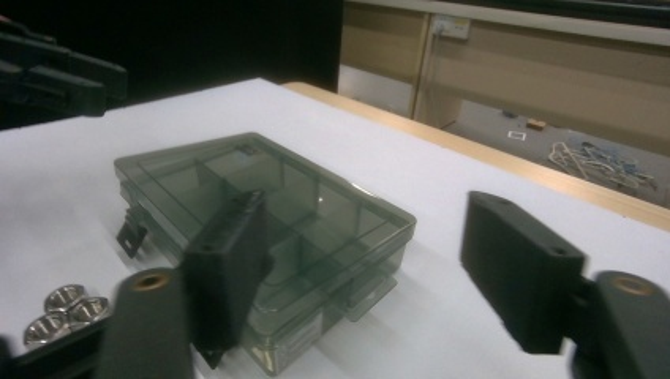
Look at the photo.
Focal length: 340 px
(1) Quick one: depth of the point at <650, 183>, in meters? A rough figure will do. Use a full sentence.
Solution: Looking through the camera, the point at <650, 183> is about 1.61 meters away.
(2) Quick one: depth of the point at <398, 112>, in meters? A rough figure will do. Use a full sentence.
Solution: Looking through the camera, the point at <398, 112> is about 2.31 meters away.
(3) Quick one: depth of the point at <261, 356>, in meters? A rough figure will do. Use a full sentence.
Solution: Looking through the camera, the point at <261, 356> is about 0.18 meters away.
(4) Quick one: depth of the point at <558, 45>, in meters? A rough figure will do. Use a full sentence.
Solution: Looking through the camera, the point at <558, 45> is about 1.29 meters away.
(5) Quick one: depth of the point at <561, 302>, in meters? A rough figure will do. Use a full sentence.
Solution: Looking through the camera, the point at <561, 302> is about 0.07 meters away.
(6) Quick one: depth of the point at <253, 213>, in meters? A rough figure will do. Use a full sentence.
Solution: Looking through the camera, the point at <253, 213> is about 0.09 meters away.
